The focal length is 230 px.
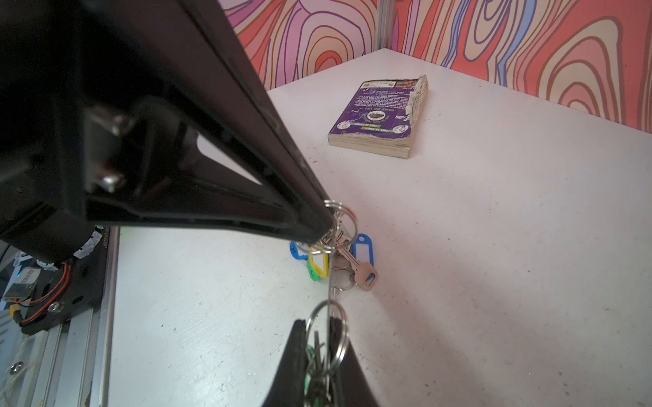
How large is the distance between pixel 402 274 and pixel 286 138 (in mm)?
207

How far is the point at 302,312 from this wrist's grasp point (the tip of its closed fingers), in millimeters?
136

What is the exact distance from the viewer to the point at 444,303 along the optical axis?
211mm

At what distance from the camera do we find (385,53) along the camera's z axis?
0.645 metres

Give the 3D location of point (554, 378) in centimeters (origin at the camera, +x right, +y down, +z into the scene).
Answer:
(18.0, 12.3, 17.0)

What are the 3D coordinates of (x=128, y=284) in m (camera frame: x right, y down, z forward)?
(-0.212, 0.089, 0.264)

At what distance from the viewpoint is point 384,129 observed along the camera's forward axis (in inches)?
13.92

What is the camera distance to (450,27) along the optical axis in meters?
0.525

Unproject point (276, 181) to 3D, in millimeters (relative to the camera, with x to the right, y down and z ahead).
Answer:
(-12, -6, 74)

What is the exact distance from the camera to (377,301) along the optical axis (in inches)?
8.63

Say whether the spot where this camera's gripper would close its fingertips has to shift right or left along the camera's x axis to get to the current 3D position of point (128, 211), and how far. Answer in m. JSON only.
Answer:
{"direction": "left", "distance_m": 0.058}

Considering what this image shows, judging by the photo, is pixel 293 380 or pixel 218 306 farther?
pixel 218 306

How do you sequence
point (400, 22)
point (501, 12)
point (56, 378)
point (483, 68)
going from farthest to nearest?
point (400, 22) → point (483, 68) → point (501, 12) → point (56, 378)

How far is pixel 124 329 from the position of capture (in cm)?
23.1

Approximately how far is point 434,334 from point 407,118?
0.946 ft

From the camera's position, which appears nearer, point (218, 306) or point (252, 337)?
point (252, 337)

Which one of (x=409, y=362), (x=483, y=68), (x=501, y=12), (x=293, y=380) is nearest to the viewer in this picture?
(x=293, y=380)

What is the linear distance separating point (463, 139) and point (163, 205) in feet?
1.353

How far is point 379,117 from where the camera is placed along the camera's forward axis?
377 mm

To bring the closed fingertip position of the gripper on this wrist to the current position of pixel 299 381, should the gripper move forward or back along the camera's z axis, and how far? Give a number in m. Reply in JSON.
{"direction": "back", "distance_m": 0.031}

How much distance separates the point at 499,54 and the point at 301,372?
0.643 meters

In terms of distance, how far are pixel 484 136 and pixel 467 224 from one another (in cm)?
18.1

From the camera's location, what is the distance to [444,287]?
22.0 centimetres

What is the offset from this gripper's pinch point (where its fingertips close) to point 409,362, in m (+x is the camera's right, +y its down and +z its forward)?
(0.079, 0.072, 0.092)

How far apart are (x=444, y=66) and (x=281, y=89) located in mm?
410

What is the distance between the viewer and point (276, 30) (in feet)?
1.795
